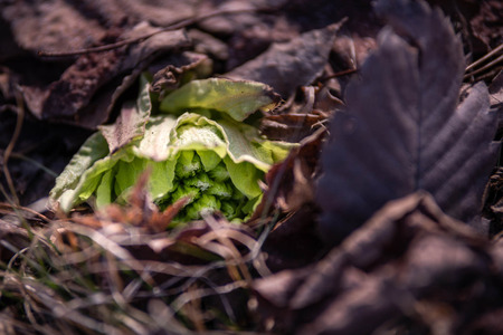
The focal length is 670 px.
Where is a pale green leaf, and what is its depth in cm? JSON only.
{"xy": [130, 120], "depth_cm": 17.3}
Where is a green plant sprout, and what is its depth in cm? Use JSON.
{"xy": [180, 153], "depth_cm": 16.8}
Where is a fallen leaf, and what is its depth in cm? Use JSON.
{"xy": [98, 77], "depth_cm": 18.2}
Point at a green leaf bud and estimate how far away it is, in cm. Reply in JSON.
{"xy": [202, 207], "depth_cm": 16.8}
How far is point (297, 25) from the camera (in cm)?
19.1
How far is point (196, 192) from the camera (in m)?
0.169
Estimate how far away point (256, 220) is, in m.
0.158
